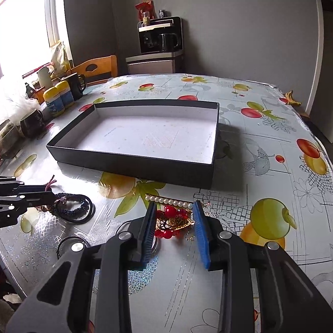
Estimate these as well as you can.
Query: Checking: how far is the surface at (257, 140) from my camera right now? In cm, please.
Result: 24.0 centimeters, roughly.
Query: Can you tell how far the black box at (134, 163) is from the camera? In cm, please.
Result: 18.7 centimeters or so.
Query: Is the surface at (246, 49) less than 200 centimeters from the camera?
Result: yes
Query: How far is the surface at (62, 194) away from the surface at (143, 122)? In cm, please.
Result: Just about 20.3 centimeters.
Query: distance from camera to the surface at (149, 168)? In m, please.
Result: It's 0.184 meters away.
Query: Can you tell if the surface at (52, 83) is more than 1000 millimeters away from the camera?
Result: no
